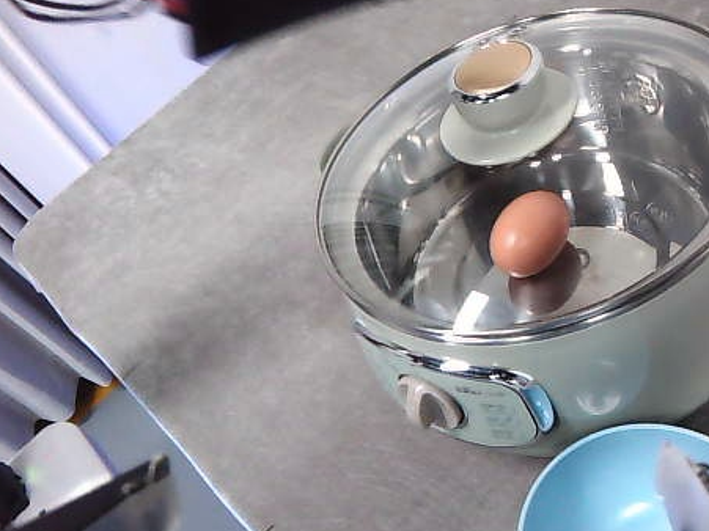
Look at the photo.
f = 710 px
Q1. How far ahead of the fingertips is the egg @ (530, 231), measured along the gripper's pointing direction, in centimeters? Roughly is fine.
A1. 30 cm

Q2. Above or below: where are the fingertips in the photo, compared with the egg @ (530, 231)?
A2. below

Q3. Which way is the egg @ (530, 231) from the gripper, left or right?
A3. right

